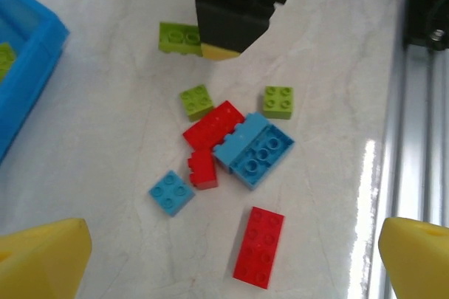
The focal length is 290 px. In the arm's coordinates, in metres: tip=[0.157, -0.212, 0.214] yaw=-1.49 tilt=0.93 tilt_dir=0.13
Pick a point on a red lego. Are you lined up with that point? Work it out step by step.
Red lego: pixel (255, 261)
Going straight down, the gripper lands at: (247, 257)
Gap right in the image: about 0.007 m
Gap up in the image: about -0.004 m
Image right, in the arm's axes = (cos(yaw), sin(yaw)) = (cos(-1.49), sin(-1.49)) = (0.081, -0.997)
Image up, in the arm's axes = (-sin(yaw), cos(yaw)) = (0.997, 0.081)
Move = gap right * image right + gap up * image up = 0.007 * (0.081, -0.997) + (-0.004) * (0.997, 0.081) = (-0.003, -0.007) m
Target = tip + move = (0.157, -0.212) + (-0.003, -0.007) = (0.154, -0.219) m
Distance to move = sqrt((-0.003)^2 + (-0.007)^2) = 0.008 m
Lined up (within 0.02 m)? 0.008 < 0.02, so yes
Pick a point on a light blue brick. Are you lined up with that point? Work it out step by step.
Light blue brick: pixel (237, 142)
Going straight down, the gripper lands at: (247, 257)
Gap right in the image: about -0.007 m
Gap up in the image: about 0.104 m
Image right, in the arm's axes = (cos(yaw), sin(yaw)) = (cos(-1.49), sin(-1.49)) = (0.081, -0.997)
Image up, in the arm's axes = (-sin(yaw), cos(yaw)) = (0.997, 0.081)
Move = gap right * image right + gap up * image up = -0.007 * (0.081, -0.997) + 0.104 * (0.997, 0.081) = (0.103, 0.015) m
Target = tip + move = (0.157, -0.212) + (0.103, 0.015) = (0.260, -0.197) m
Distance to move = sqrt(0.103^2 + 0.015^2) = 0.104 m
Lined up (within 0.02 m)? 0.104 >= 0.02, so no
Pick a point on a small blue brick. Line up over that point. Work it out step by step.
Small blue brick: pixel (171, 193)
Going straight down, the gripper lands at: (247, 257)
Gap right in the image: about -0.072 m
Gap up in the image: about 0.058 m
Image right, in the arm's axes = (cos(yaw), sin(yaw)) = (cos(-1.49), sin(-1.49)) = (0.081, -0.997)
Image up, in the arm's axes = (-sin(yaw), cos(yaw)) = (0.997, 0.081)
Move = gap right * image right + gap up * image up = -0.072 * (0.081, -0.997) + 0.058 * (0.997, 0.081) = (0.052, 0.076) m
Target = tip + move = (0.157, -0.212) + (0.052, 0.076) = (0.209, -0.136) m
Distance to move = sqrt(0.052^2 + 0.076^2) = 0.092 m
Lined up before the move (within 0.02 m)? 0.092 >= 0.02, so no
